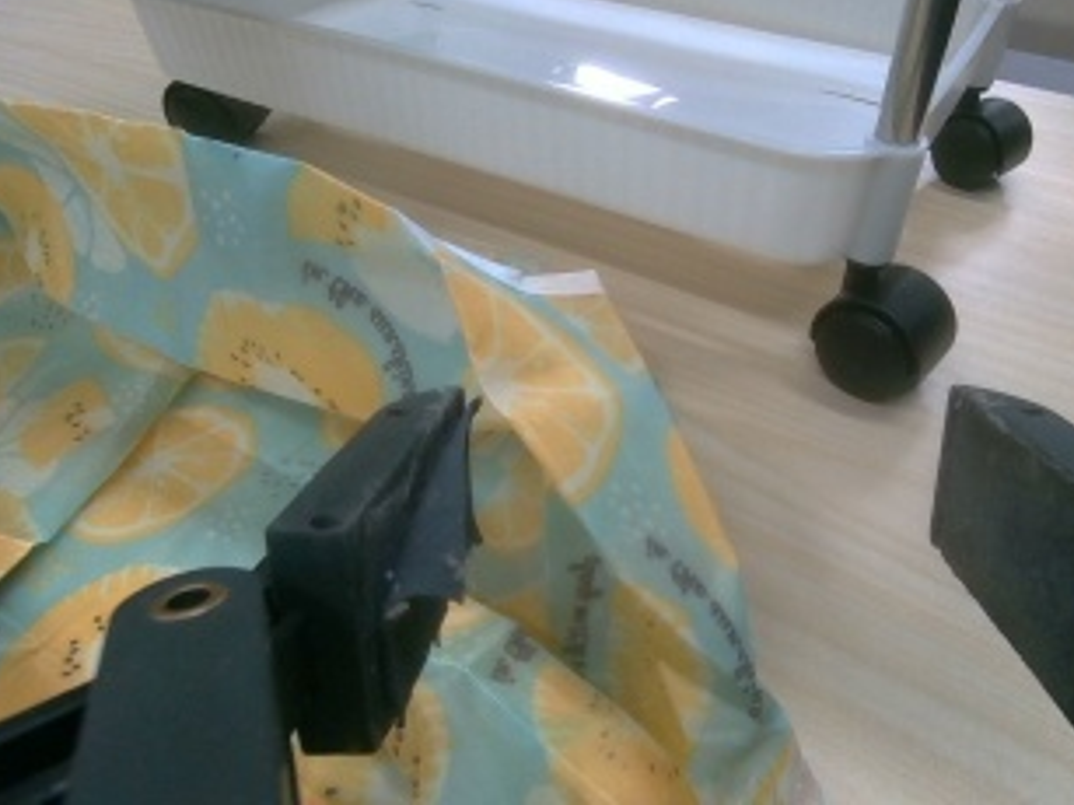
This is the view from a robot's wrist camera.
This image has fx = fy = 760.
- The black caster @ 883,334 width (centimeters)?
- approx. 3.6 cm
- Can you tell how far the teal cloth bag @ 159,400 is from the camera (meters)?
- approx. 0.214 m
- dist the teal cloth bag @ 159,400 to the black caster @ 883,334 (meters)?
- approx. 0.206 m
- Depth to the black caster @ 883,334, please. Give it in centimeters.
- approx. 21.7 cm
